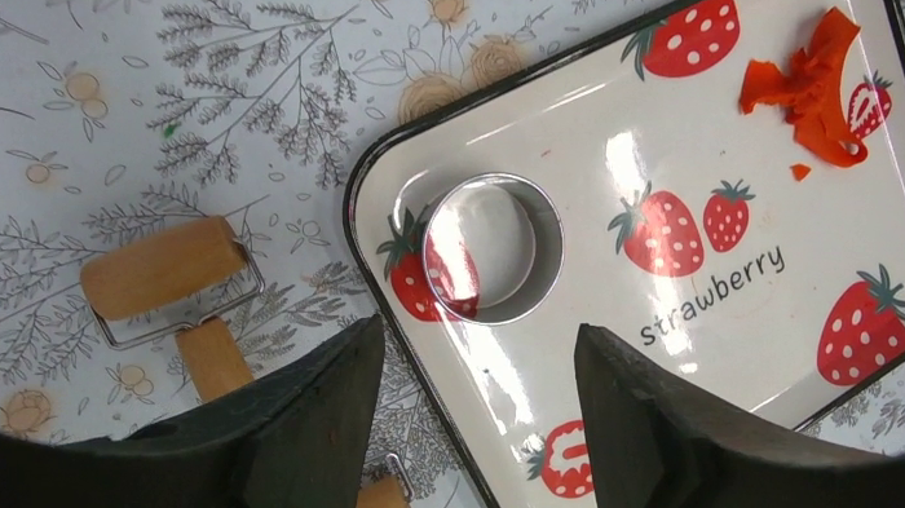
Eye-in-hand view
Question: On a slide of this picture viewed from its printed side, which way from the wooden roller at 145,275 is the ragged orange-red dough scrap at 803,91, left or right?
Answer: right

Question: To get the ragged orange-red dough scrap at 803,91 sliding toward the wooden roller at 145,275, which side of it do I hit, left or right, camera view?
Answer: right

